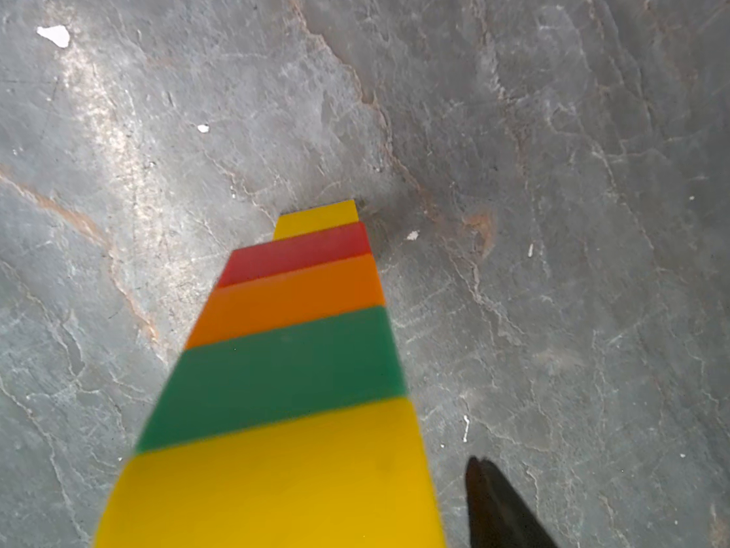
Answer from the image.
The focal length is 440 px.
1. the point at (651, 541) vs the point at (432, 425), which is further away
point at (651, 541)
2. How much more distant than the point at (97, 84) is the point at (729, 205)? [cm] Leave out the unit.
3.7
3. What is the depth value of the point at (428, 207)? [cm] Leave out the unit.
18.1
4. is the point at (519, 368) nearer to camera compared to the point at (534, 2)
Yes or no?
no
5. dist the point at (97, 84) to the point at (428, 207)? [cm] Leave out the unit.
13.1
